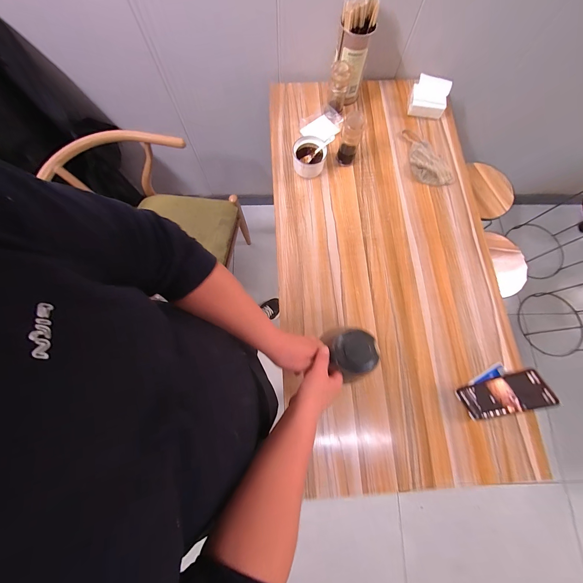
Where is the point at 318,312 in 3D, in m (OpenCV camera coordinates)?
(0.070, 0.052, 0.667)

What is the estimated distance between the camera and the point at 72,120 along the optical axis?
0.97 metres

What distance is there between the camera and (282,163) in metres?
0.79

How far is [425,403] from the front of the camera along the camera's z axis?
2.074ft

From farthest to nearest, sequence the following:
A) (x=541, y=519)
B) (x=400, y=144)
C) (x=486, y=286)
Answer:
(x=541, y=519), (x=400, y=144), (x=486, y=286)

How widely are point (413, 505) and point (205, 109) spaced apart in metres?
2.14

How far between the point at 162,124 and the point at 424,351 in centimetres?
141.0

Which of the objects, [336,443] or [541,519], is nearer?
[336,443]

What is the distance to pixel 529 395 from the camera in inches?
21.03

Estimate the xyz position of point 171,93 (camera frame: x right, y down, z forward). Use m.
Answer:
(-0.487, -0.803, 1.065)

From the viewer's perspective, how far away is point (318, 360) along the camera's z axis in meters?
0.45

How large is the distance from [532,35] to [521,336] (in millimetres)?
1286

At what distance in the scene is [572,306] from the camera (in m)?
1.47

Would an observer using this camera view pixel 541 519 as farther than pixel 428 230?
Yes

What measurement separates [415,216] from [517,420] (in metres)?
0.57

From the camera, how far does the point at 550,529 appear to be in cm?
113.3

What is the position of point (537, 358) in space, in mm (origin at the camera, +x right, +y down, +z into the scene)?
(1317, 357, 1405)

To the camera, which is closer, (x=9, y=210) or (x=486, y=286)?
(x=9, y=210)

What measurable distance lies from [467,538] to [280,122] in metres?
1.89

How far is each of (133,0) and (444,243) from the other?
1131 mm

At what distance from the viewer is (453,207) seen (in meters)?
0.78

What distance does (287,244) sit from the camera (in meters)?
0.72

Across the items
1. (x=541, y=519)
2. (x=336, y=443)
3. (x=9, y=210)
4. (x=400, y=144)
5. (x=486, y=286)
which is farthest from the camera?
(x=541, y=519)
